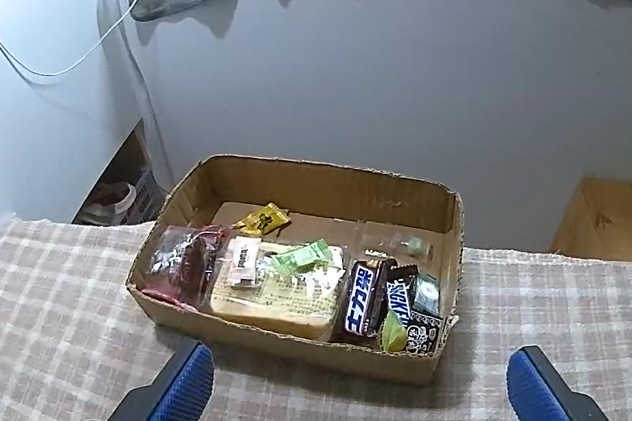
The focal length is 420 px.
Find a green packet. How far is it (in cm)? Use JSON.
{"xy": [295, 260], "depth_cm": 34.6}
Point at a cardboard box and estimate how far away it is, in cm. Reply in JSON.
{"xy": [341, 205], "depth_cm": 41.3}
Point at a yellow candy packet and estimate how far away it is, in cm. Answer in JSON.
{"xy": [264, 220], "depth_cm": 40.8}
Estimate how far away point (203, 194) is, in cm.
41.6
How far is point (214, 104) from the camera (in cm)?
78.8
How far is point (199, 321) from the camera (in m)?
0.303
